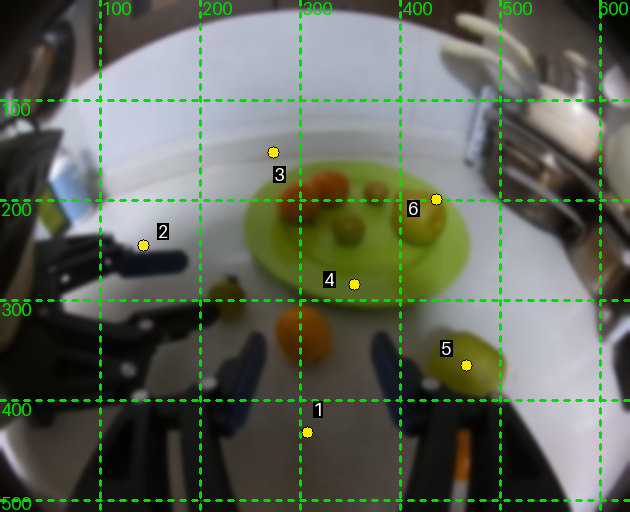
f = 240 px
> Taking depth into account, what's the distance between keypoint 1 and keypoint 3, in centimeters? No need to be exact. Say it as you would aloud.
thirty-six centimetres
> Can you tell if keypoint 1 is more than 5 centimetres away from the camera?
yes
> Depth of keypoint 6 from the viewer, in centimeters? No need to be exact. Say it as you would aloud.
eighteen centimetres
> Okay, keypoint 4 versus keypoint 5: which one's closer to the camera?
keypoint 5
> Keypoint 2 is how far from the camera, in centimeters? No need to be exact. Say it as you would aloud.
twenty-three centimetres
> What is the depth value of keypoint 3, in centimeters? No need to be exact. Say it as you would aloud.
thirty-four centimetres
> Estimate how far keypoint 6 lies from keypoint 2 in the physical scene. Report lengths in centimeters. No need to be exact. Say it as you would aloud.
thirty-one centimetres
